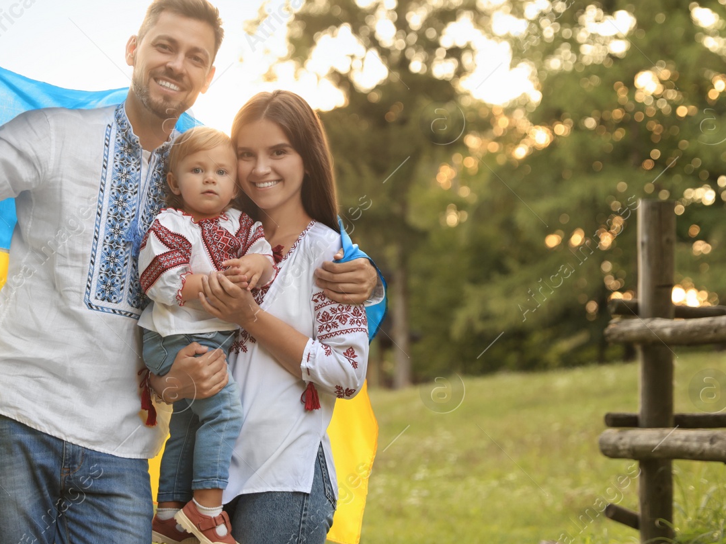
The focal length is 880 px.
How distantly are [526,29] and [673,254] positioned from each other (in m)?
18.1

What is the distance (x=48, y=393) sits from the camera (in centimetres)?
236

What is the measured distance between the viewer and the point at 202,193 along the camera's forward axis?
244cm

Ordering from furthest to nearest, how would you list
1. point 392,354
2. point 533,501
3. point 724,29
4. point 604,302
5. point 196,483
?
point 392,354 > point 604,302 > point 724,29 > point 533,501 > point 196,483

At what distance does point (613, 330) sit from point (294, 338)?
310cm

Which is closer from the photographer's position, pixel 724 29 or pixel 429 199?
pixel 724 29

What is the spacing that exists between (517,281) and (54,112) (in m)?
20.3

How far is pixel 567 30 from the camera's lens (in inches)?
826

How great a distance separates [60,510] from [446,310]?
28.2 m

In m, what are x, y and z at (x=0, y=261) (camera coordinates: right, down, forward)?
(-1.10, -0.03, 2.63)

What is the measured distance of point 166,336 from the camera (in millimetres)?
2418

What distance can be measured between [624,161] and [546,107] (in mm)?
2274

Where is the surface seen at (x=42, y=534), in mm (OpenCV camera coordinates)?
(-880, 722, 2390)

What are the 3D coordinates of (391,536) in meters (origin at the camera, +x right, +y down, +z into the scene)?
(0.24, 2.22, 7.49)

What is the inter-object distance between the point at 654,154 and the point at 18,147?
65.9 ft

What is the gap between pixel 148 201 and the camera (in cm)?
260

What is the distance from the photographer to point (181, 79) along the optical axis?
251cm

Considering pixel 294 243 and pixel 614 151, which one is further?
pixel 614 151

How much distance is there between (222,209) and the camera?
2499mm

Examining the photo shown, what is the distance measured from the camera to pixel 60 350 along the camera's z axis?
2369mm

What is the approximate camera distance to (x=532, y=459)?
35.0 feet

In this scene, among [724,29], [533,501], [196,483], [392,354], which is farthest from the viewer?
[392,354]

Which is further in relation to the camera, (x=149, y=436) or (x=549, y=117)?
(x=549, y=117)
